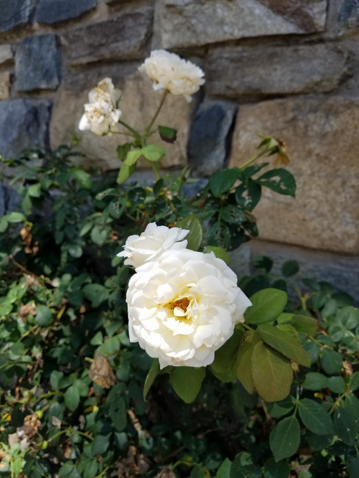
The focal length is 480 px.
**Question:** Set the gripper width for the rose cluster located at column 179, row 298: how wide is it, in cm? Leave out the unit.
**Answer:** 9.5

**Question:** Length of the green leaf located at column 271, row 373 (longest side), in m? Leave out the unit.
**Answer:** 0.055

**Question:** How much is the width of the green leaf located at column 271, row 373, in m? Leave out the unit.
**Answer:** 0.035

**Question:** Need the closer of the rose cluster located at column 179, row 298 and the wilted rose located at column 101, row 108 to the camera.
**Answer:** rose cluster

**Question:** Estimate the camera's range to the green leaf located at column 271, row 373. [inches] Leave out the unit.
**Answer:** 16.7

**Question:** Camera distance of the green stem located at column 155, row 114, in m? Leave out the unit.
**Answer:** 0.609

